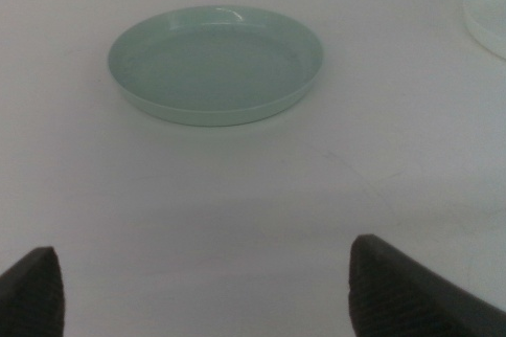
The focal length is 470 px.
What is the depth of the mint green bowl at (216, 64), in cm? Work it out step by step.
Real span ≈ 18.3 cm
Edges: (108, 65), (320, 65)
Span in pixels = 320 − 108 = 212 px
Depth = focal length × real span ÷ span in pixels = 470 × 18.3 ÷ 212 = 40.6 cm
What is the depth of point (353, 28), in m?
0.475
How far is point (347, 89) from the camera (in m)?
0.391
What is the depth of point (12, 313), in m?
0.089
